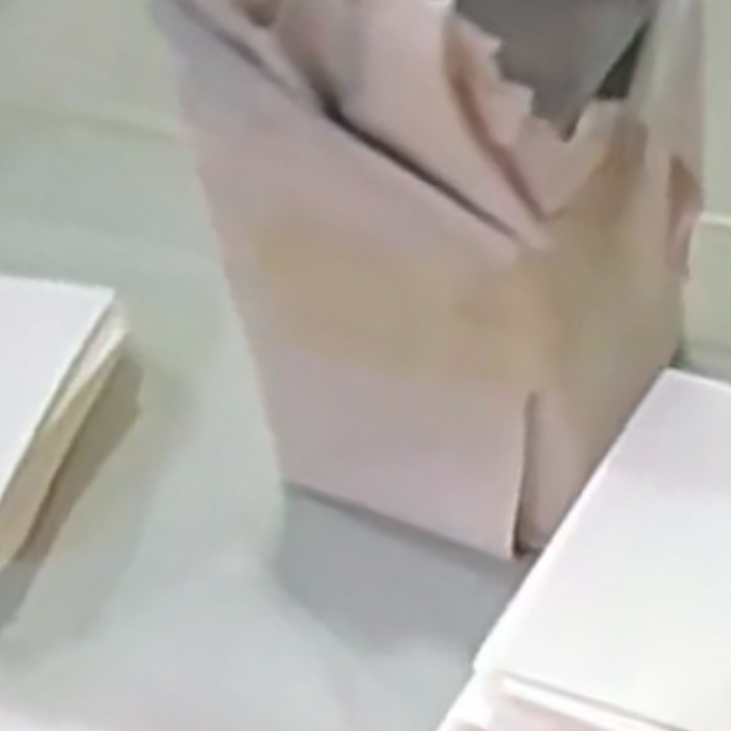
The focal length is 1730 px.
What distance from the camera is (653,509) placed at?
0.394 metres

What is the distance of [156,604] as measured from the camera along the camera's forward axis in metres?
0.487

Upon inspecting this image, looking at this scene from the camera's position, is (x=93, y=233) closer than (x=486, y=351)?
No

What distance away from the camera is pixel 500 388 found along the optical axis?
42.7cm

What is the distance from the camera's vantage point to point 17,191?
24.03 inches

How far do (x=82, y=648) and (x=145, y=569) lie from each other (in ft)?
0.105

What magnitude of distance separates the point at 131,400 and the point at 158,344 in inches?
1.12

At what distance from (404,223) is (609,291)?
0.068 metres

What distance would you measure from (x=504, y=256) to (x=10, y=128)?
27.4 centimetres

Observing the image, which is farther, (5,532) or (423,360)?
(5,532)

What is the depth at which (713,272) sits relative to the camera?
54.2 centimetres

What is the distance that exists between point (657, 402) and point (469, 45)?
0.115 m

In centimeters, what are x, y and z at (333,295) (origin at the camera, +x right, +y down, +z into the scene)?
(-0.7, -1.6, 42.3)

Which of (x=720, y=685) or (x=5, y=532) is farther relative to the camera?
(x=5, y=532)

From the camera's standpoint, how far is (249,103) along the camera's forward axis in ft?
1.264

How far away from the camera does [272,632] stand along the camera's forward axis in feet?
1.542

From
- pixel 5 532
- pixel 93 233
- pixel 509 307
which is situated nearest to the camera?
pixel 509 307

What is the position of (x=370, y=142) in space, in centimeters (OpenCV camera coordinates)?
(0.1, -4.8, 38.4)

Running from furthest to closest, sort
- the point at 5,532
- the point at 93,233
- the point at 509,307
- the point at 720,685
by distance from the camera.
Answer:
the point at 93,233 > the point at 5,532 > the point at 509,307 > the point at 720,685

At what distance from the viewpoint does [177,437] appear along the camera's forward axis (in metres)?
0.539

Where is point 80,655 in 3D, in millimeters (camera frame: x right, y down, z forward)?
(-77, 78, 475)

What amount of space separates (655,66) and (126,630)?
0.207m

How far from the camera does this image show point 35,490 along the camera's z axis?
1.671 ft
